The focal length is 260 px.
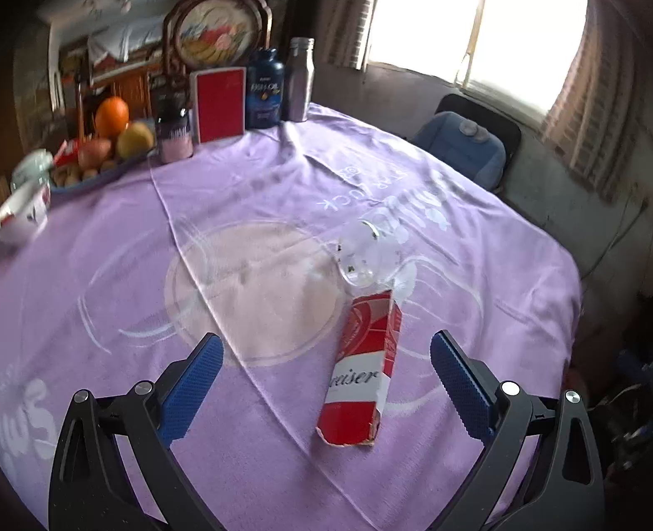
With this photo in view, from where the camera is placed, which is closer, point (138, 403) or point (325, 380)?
point (138, 403)

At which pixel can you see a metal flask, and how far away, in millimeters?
(300, 79), 471 millimeters

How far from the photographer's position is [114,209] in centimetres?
24.9

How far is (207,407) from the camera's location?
0.135 metres

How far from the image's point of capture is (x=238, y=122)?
421 mm

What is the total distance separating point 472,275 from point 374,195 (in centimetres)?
16.3

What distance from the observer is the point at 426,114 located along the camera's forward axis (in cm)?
105.1

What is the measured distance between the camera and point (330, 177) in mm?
351

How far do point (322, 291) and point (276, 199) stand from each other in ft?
0.462

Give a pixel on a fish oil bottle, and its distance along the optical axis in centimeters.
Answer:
[265, 90], 41.7 centimeters

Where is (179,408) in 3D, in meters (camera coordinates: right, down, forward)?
(-0.048, 0.047, 0.065)

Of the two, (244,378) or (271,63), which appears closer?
(244,378)

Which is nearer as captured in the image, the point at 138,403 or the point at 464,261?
the point at 138,403

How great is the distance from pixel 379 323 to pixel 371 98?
4.871 feet

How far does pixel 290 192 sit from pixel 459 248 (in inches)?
8.67

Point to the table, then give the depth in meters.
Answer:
[119,246], 0.211 meters

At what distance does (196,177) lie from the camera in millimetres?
316

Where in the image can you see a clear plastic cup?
(368, 258)

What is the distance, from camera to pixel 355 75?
121.9 cm

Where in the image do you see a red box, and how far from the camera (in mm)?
(221, 104), 375 mm

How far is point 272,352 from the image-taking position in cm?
17.1

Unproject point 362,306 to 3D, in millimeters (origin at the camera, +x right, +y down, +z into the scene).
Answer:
(27, 30, 187)
